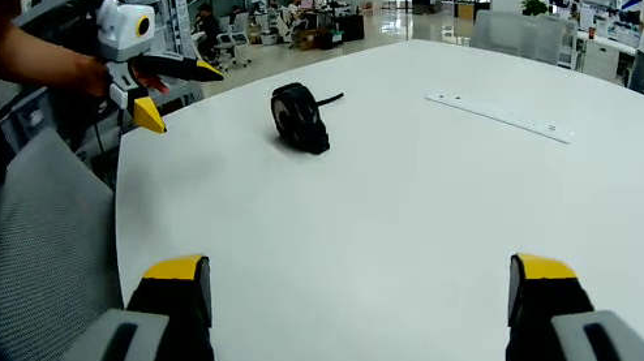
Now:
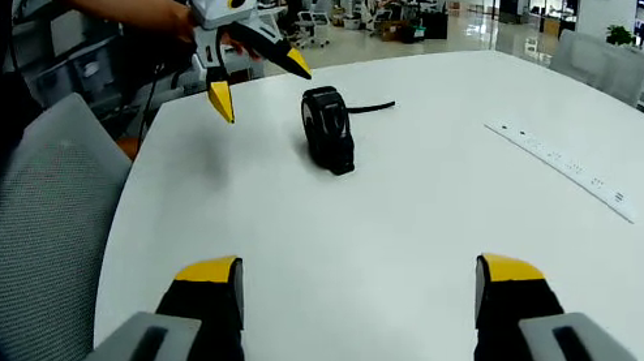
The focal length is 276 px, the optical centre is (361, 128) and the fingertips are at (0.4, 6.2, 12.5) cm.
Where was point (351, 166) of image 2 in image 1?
[327, 145]
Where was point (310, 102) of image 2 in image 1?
[282, 97]
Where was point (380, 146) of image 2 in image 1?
[342, 130]
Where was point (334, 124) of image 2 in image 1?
[308, 111]
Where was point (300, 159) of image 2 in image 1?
[277, 149]
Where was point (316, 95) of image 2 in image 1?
[286, 91]
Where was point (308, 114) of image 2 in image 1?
[281, 108]
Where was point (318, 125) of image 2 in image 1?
[294, 115]
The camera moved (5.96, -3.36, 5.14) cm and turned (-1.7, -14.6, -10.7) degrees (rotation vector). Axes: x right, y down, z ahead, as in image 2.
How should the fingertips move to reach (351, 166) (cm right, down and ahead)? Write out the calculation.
Same point in image 1: (327, 145)
Lens distortion: small
Corrected for the turn = (327, 145) rotated by (1.7, 14.6, 10.7) degrees = (395, 137)
Shift in x = 395 - 351 = 44 px
Pixels from centre = 395 - 361 = 34 px
Depth = (focal length * move right - pixels from centre * move ahead) / shift = (276 * 5.96 - 34 * 5.14) / 44 = (1644.96 - 174.76) / 44 = 1470.2 / 44 = 33.4 cm
Right of the camera = (x - centre x) * depth / focal length = (351 - 361) * 33.4 / 276 = -1.2 cm
Down from the camera = (y - centre y) * depth / focal length = (166 - 128) * 33.4 / 276 = 4.6 cm
From the fingertips = (right, down, depth) - fingertips = (-1.2, 4.6, 33.4) - (0.4, 6.2, 12.5) = (-1.6, -1.6, 20.9) cm
Is that point where the fingertips would close? no
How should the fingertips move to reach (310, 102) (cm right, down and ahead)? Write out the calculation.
Same point in image 1: (282, 97)
Lens distortion: small
Corrected for the turn = (282, 97) rotated by (1.7, 14.6, 10.7) degrees = (361, 83)
Shift in x = 361 - 310 = 51 px
Pixels from centre = 361 - 361 = 0 px
Depth = (focal length * move right - pixels from centre * move ahead) / shift = (276 * 5.96 - 0 * 5.14) / 51 = (1644.96 - 0) / 51 = 1644.96 / 51 = 32.3 cm
Right of the camera = (x - centre x) * depth / focal length = (310 - 361) * 32.3 / 276 = -6.0 cm
Down from the camera = (y - centre y) * depth / focal length = (102 - 128) * 32.3 / 276 = -3.0 cm
From the fingertips = (right, down, depth) - fingertips = (-6.0, -3.0, 32.3) - (0.4, 6.2, 12.5) = (-6.4, -9.2, 19.8) cm
Is that point where the fingertips would close? no
